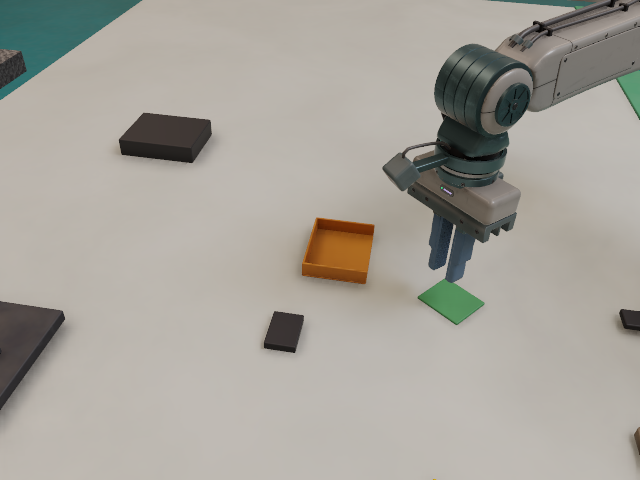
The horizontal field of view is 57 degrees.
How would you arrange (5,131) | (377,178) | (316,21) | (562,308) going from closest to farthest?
(562,308), (377,178), (5,131), (316,21)

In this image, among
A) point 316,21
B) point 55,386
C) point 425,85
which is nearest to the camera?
point 55,386

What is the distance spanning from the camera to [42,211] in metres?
0.83

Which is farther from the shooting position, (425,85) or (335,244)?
(425,85)

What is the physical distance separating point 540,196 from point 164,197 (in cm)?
56.1

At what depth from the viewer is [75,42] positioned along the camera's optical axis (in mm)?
3501

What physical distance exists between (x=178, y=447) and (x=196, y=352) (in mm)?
114

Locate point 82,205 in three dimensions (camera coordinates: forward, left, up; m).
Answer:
(0.841, 0.336, 0.049)

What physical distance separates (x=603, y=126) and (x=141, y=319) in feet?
2.93

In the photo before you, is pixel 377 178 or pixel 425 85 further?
pixel 425 85

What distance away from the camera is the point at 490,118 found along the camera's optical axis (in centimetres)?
52.5

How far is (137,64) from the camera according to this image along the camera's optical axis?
4.117 feet

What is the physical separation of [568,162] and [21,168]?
87.4cm

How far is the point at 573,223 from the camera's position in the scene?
84.6 cm

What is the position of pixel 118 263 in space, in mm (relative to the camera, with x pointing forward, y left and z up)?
(744, 252, -29)

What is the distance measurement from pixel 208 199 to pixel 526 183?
0.49 meters

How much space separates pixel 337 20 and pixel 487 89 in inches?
43.78

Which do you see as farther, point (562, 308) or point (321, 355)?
point (562, 308)

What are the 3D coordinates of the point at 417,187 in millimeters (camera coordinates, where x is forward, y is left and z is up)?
(639, -105, 57)

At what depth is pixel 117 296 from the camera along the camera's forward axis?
69.7 centimetres

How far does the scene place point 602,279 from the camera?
75.1cm

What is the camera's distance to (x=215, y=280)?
725 millimetres

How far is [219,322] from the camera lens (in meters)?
0.67
